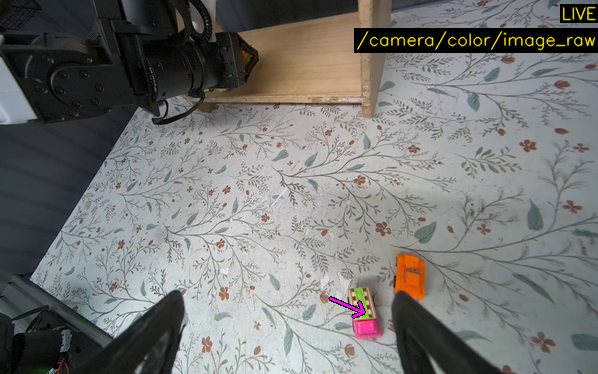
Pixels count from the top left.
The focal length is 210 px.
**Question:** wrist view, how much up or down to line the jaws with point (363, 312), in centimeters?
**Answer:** Point (363, 312) is 13.2 cm down.

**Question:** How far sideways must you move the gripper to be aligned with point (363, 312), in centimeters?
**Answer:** Approximately 8.4 cm to the right.

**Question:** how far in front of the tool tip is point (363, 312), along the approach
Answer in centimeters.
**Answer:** That'd be 8.0 cm.

